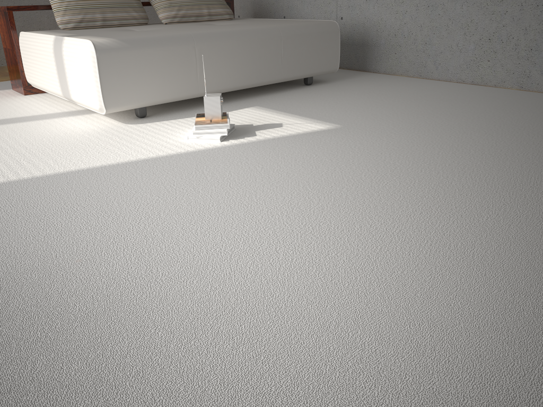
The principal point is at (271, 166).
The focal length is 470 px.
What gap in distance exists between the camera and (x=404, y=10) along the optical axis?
13.7 feet

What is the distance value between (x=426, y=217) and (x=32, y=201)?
4.87 ft

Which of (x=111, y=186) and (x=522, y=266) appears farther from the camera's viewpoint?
(x=111, y=186)

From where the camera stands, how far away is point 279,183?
1.94 meters

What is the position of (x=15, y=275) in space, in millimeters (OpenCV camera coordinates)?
(-732, 312, 1337)

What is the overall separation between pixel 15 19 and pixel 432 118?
5386 millimetres

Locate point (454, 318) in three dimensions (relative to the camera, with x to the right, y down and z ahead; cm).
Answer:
(43, 36, 111)

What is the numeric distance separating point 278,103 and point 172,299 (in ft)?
7.66

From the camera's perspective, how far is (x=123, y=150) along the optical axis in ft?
7.97

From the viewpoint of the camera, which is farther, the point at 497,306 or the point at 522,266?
the point at 522,266

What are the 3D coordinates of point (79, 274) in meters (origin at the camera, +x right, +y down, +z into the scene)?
(-0.54, 0.31, 1.33)

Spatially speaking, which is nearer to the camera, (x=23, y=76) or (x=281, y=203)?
(x=281, y=203)

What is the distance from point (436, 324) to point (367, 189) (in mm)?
804

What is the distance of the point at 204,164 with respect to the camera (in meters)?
2.18

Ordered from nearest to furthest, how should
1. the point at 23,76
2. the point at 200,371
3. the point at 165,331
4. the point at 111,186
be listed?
the point at 200,371 < the point at 165,331 < the point at 111,186 < the point at 23,76

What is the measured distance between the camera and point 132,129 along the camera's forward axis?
9.28ft

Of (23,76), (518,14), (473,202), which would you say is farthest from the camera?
(23,76)

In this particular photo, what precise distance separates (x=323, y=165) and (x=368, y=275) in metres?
0.89

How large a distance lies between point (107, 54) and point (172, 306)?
1.99 metres

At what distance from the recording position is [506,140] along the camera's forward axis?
7.87 ft

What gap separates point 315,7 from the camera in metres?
4.95

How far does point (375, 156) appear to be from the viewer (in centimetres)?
223

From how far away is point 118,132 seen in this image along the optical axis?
277 centimetres
